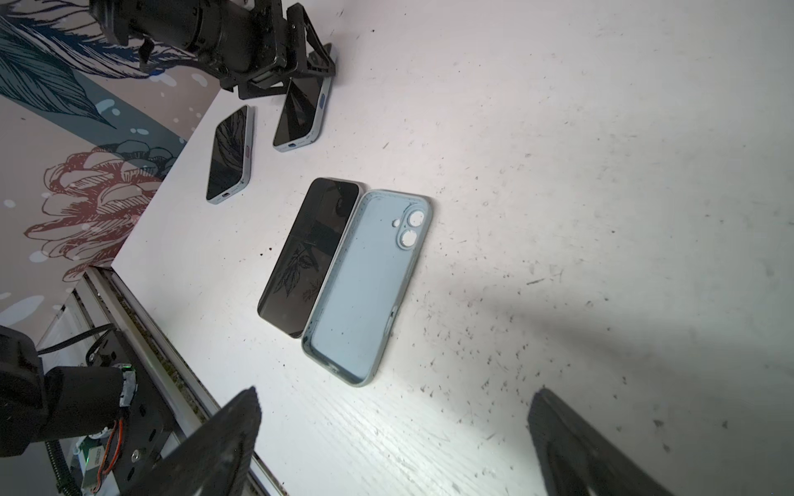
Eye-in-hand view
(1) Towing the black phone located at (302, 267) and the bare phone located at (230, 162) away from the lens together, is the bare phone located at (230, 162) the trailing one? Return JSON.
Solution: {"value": "no"}
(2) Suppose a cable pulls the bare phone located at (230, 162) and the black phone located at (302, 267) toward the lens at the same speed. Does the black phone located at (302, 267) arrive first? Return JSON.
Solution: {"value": "yes"}
